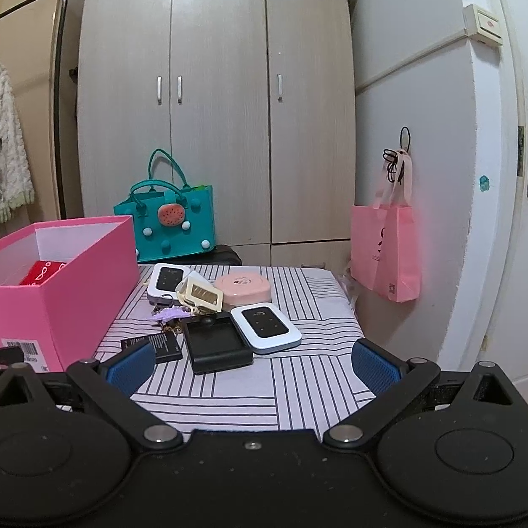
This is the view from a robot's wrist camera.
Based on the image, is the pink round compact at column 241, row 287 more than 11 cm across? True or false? False.
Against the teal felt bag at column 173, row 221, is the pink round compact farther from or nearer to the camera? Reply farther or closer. Closer.
